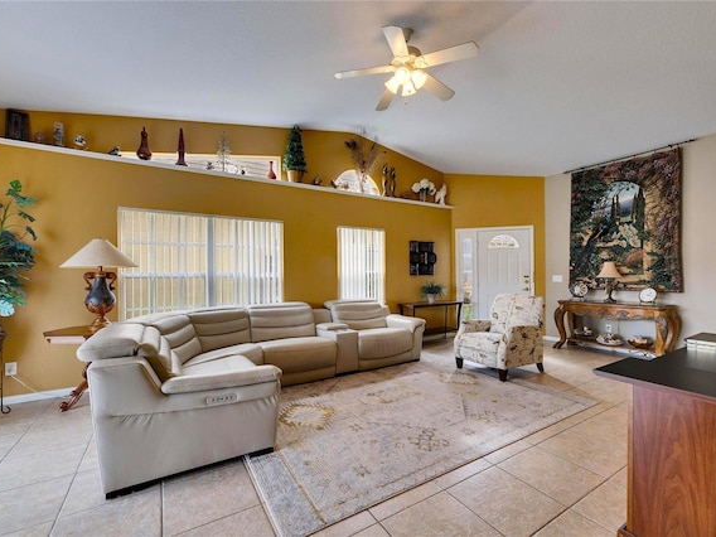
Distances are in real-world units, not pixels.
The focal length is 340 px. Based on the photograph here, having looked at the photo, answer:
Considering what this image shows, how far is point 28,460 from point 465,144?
18.8ft

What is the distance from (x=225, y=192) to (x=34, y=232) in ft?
6.04

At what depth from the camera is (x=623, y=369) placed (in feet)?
5.01

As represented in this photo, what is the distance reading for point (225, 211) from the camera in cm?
429

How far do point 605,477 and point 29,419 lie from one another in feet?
14.6

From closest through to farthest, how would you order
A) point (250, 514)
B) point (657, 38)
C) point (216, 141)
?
point (250, 514), point (657, 38), point (216, 141)

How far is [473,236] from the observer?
6.35 m

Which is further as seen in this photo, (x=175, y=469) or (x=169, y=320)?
(x=169, y=320)

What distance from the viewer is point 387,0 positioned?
2.40 m

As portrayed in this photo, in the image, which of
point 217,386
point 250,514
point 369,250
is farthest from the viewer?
point 369,250

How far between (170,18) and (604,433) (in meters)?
4.48

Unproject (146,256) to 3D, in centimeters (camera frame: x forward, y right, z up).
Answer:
(390, -239, 14)

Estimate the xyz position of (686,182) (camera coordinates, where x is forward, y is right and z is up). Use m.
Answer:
(4.41, 4.35, 1.14)

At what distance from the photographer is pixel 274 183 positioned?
4593 millimetres

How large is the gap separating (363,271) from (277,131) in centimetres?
242

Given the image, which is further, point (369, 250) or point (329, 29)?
point (369, 250)

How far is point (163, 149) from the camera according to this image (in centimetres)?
415

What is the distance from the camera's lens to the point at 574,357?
4.82m

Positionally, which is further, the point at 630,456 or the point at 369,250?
the point at 369,250

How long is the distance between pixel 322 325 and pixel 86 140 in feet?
10.9

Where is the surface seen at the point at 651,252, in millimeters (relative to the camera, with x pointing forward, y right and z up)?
(4665, 4099, 220)

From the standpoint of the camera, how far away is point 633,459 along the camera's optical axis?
147 centimetres

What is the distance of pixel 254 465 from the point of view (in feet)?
7.34
